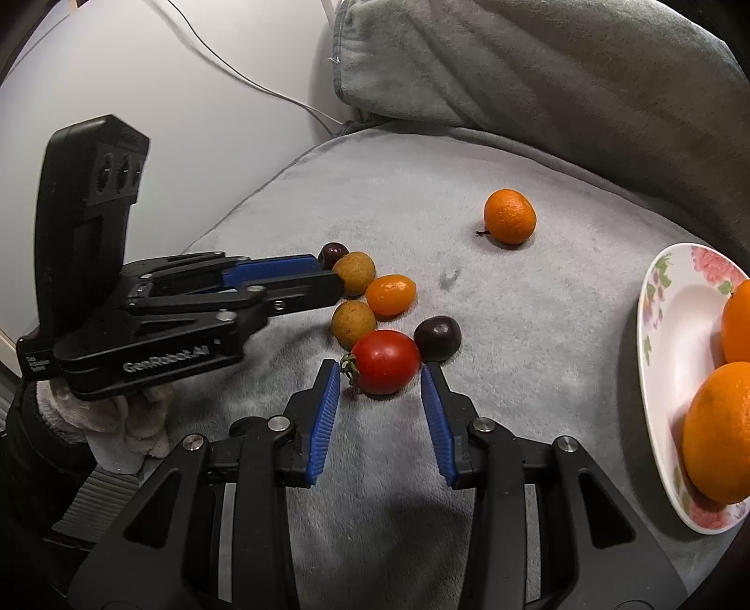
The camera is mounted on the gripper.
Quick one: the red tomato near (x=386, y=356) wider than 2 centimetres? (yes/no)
Yes.

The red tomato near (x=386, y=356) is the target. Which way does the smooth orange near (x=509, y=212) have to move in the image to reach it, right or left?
Left.

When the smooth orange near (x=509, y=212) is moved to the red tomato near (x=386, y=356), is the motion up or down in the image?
Down.

